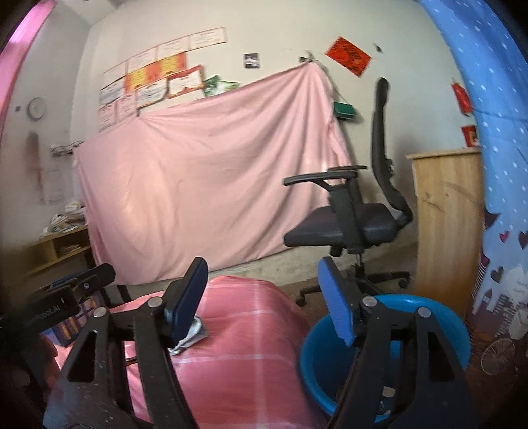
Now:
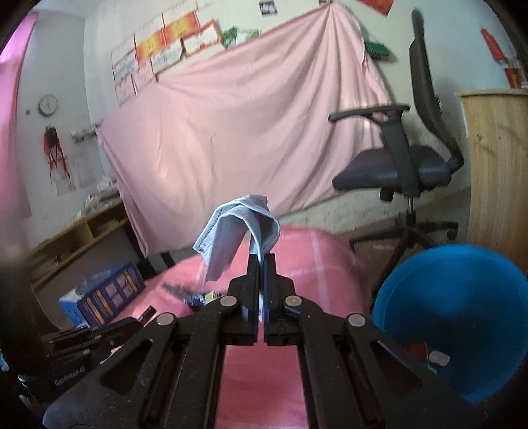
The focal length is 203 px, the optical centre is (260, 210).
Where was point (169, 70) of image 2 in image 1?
[151, 107]
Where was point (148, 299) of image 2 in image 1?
hidden
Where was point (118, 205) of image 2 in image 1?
[83, 230]
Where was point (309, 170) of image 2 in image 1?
[265, 224]
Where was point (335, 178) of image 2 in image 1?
[286, 234]
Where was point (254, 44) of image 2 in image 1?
[231, 96]
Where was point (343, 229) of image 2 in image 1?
[295, 280]
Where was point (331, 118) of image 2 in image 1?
[285, 181]
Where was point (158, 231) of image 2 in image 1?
[117, 264]
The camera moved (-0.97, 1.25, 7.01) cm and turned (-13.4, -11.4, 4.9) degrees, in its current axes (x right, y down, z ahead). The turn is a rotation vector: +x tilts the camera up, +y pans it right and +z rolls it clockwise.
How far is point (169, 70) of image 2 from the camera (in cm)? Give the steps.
In image 1: (151, 107)
Lens distortion: too large to triangulate
Depth ≈ 101.5 cm
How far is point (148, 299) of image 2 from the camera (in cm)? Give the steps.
In image 1: hidden, so can't triangulate
Depth ≈ 30.9 cm
